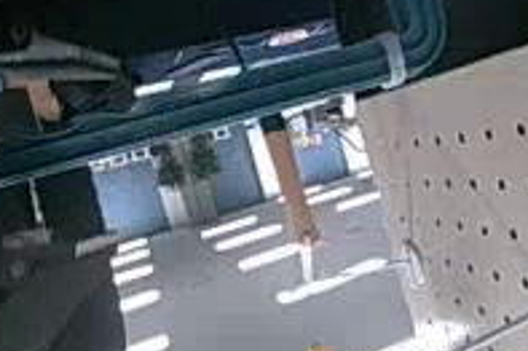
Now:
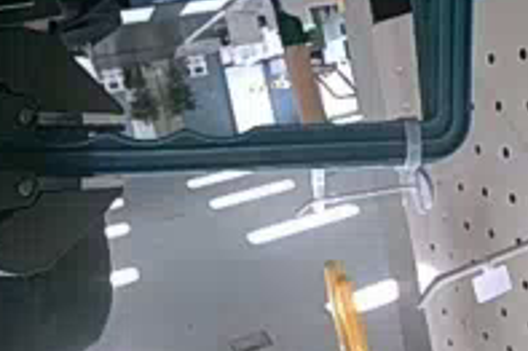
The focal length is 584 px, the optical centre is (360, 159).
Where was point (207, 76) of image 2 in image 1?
[230, 138]
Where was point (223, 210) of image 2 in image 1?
[251, 271]
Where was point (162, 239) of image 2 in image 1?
[194, 303]
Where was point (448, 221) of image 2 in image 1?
[441, 296]
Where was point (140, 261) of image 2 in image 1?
[170, 327]
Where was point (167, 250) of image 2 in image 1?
[196, 316]
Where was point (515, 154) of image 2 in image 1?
[493, 231]
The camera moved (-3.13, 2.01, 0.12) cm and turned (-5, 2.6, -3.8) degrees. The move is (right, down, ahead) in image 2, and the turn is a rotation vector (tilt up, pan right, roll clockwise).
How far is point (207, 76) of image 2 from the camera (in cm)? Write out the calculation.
In image 1: (230, 138)
Lens distortion: small
Corrected for the turn = (230, 138) rotated by (5, -2.6, 3.8) degrees = (204, 77)
Parallax in x = 204 - 207 = -3 px, too small to triangulate
Depth by eye ≈ 491.0 cm
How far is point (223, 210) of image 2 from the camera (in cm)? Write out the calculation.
In image 1: (251, 271)
Lens distortion: small
Corrected for the turn = (251, 271) rotated by (5, -2.6, 3.8) degrees = (219, 211)
Parallax in x = 219 - 223 = -4 px, too small to triangulate
Depth by eye ≈ 463.5 cm
